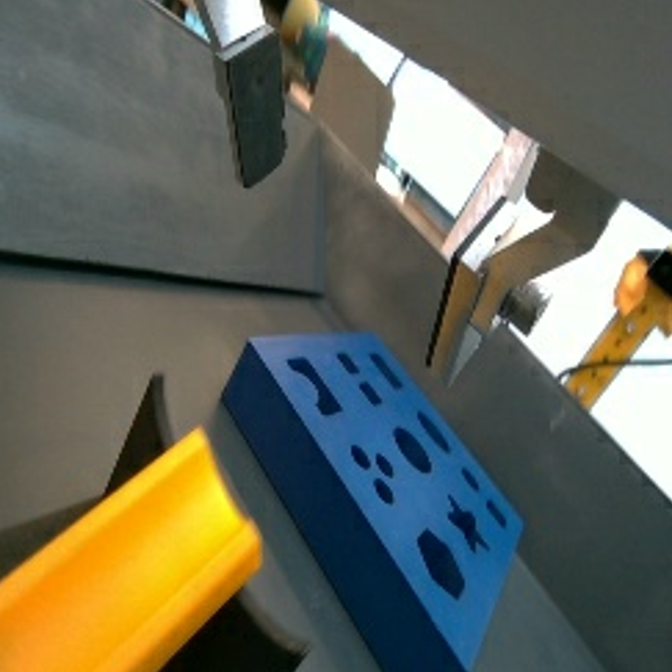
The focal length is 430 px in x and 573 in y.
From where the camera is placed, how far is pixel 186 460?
17.9 centimetres

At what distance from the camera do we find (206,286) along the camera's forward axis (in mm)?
459

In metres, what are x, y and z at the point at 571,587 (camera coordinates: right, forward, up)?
(0.266, 0.492, -0.214)

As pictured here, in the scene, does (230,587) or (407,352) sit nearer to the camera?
(230,587)

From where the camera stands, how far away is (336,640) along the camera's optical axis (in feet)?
0.92

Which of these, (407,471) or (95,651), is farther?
(407,471)

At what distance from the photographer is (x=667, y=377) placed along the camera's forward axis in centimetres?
213.1

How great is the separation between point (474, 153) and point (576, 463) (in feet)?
8.08

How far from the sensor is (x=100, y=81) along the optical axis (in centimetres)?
36.7

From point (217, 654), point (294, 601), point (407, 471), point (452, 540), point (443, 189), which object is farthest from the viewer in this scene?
point (443, 189)

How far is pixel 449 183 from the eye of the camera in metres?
2.75

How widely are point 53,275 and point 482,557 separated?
38.0 cm

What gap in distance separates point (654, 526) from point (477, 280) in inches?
19.53

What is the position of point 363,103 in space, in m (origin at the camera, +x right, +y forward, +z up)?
(0.108, 1.681, 0.682)

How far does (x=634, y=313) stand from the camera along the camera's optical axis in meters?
0.53

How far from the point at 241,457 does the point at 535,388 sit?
1.232ft

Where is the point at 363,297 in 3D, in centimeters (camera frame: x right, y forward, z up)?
(4.0, 62.8, 4.2)

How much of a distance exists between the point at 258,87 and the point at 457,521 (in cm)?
33.7

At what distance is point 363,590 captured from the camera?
29.3 centimetres

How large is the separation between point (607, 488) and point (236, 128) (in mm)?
518

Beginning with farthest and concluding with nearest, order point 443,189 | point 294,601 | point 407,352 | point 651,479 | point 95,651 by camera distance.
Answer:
point 443,189
point 407,352
point 651,479
point 294,601
point 95,651

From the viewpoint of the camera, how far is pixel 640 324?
528 mm

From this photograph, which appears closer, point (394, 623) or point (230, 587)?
point (230, 587)
